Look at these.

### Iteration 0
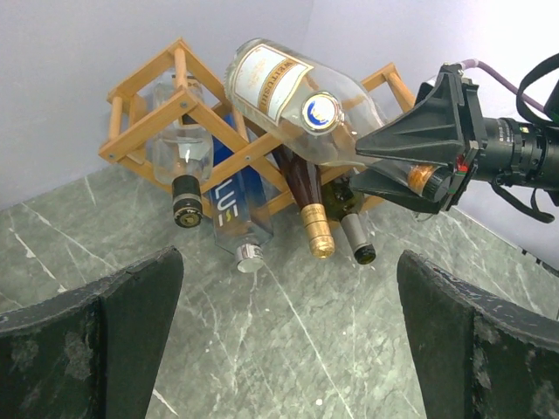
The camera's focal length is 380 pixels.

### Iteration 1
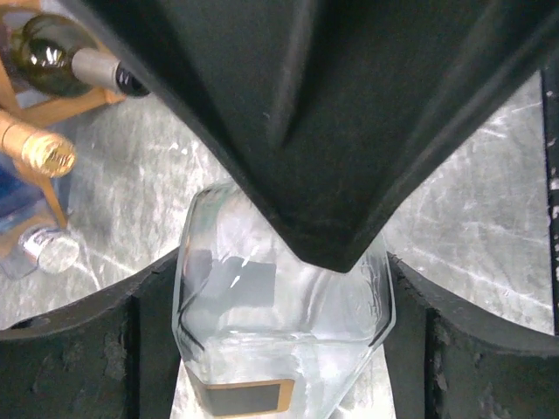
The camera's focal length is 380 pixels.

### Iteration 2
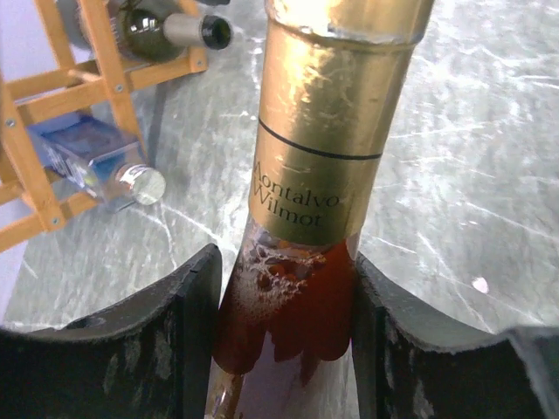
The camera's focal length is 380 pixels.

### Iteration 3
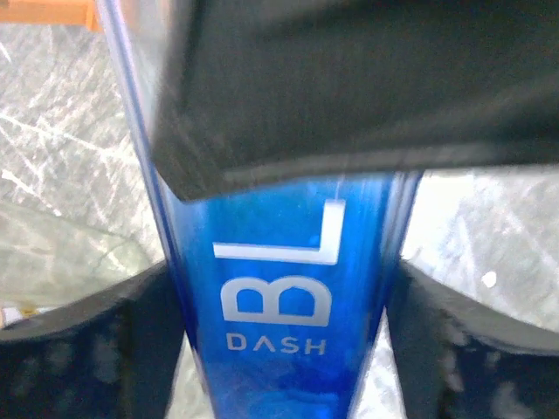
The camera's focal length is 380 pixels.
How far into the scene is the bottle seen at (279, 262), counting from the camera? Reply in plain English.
Somewhere near 8.6 cm.
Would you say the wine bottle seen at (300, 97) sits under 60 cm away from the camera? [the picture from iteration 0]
yes
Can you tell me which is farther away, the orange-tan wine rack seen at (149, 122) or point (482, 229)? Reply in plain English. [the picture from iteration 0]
Point (482, 229), by depth.
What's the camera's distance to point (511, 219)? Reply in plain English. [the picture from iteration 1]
The depth is 24.3 cm.
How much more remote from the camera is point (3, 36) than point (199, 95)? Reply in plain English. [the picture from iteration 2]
That's about 10.3 cm.
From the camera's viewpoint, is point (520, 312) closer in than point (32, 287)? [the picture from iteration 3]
yes
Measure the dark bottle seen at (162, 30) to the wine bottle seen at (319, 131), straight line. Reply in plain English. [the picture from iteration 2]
Close to 35.9 cm.
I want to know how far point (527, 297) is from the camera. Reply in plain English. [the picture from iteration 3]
28.8 cm, roughly.
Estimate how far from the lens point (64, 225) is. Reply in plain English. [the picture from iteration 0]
Point (64, 225) sits about 53.8 cm away.
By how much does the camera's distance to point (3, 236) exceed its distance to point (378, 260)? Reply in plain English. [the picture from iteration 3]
Something like 32.2 cm.
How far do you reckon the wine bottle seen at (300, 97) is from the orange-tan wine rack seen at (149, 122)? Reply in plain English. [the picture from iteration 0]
Around 17.4 cm.
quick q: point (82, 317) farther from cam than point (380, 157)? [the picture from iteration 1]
yes
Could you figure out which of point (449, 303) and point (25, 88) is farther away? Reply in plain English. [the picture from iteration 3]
I'd go with point (25, 88).
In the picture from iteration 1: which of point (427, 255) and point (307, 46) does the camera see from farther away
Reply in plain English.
I think point (427, 255).
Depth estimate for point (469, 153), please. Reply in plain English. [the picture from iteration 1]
About 26.3 cm.
